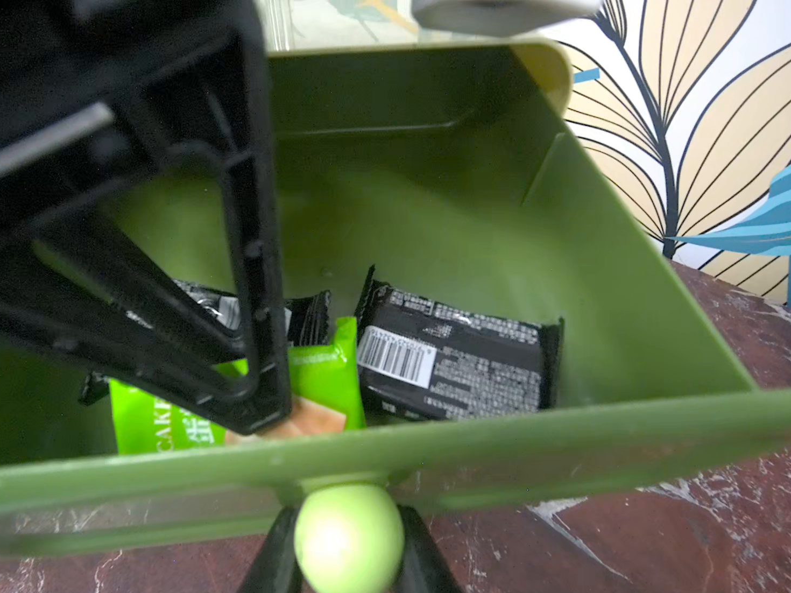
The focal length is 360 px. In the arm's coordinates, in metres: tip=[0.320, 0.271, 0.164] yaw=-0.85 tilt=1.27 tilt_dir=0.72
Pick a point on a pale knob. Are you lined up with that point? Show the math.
Pale knob: at (347, 559)
Spot straight below the gripper: (347, 525)
Gap right in the image ~ 0.000 m
Gap up in the image ~ -0.015 m
Image right, in the arm's axes = (cos(yaw), sin(yaw)) = (cos(-0.85), sin(-0.85)) = (0.660, -0.751)
Image up, in the arm's axes = (-sin(yaw), cos(yaw)) = (0.751, 0.660)
Move = gap right * image right + gap up * image up = 0.000 * (0.660, -0.751) + (-0.015) * (0.751, 0.660) = (-0.011, -0.010) m
New position = tip + move = (0.320, 0.271) + (-0.011, -0.010) = (0.309, 0.261) m
Length of the move = sqrt((-0.011)**2 + (-0.010)**2) = 0.015 m
Lined up (within 0.02 m)? 0.015 < 0.02, so yes
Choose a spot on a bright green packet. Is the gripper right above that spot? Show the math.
Bright green packet: at (329, 372)
Spot straight below the gripper: (347, 525)
Gap right in the image ~ -0.006 m
Gap up in the image ~ 0.032 m
Image right, in the arm's axes = (cos(yaw), sin(yaw)) = (cos(-0.85), sin(-0.85)) = (0.660, -0.751)
Image up, in the arm's axes = (-sin(yaw), cos(yaw)) = (0.751, 0.660)
Move = gap right * image right + gap up * image up = -0.006 * (0.660, -0.751) + 0.032 * (0.751, 0.660) = (0.020, 0.026) m
New position = tip + move = (0.320, 0.271) + (0.020, 0.026) = (0.340, 0.297) m
Length of the move = sqrt(0.020**2 + 0.026**2) = 0.033 m
Lined up (within 0.02 m)? 0.033 >= 0.02, so no
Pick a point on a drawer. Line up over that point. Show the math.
Drawer: at (619, 291)
Spot straight below the gripper: (347, 525)
Gap right in the image ~ 0.092 m
Gap up in the image ~ 0.062 m
Image right, in the arm's axes = (cos(yaw), sin(yaw)) = (cos(-0.85), sin(-0.85)) = (0.660, -0.751)
Image up, in the arm's axes = (-sin(yaw), cos(yaw)) = (0.751, 0.660)
Move = gap right * image right + gap up * image up = 0.092 * (0.660, -0.751) + 0.062 * (0.751, 0.660) = (0.107, -0.028) m
New position = tip + move = (0.320, 0.271) + (0.107, -0.028) = (0.427, 0.243) m
Length of the move = sqrt(0.107**2 + (-0.028)**2) = 0.111 m
Lined up to begin with (within 0.02 m)? 0.111 >= 0.02, so no
